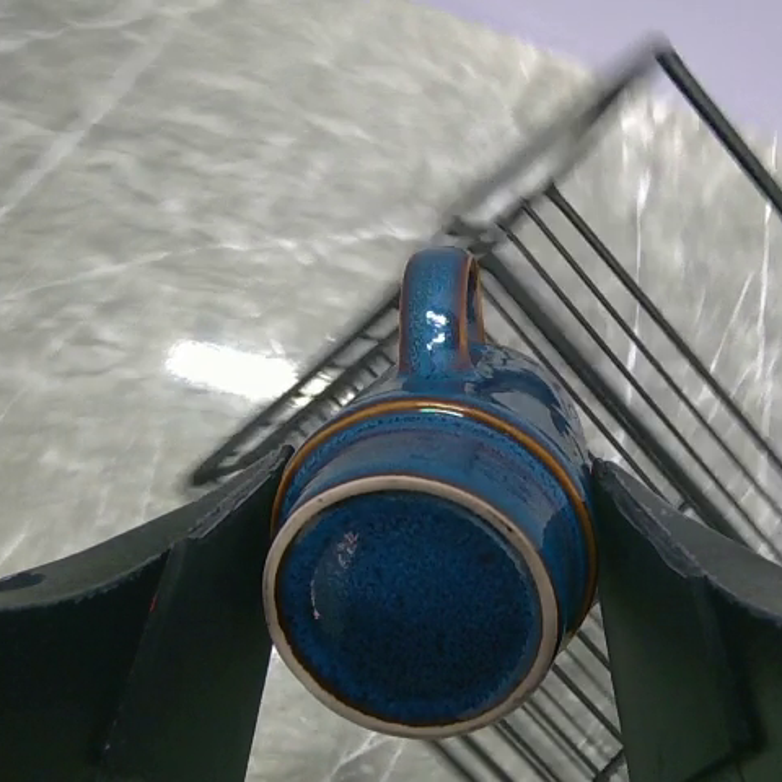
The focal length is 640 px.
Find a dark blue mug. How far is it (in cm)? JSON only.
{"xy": [426, 603], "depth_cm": 10.4}
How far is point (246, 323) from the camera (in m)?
0.389
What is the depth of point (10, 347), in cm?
36.3
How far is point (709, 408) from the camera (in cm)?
44.8
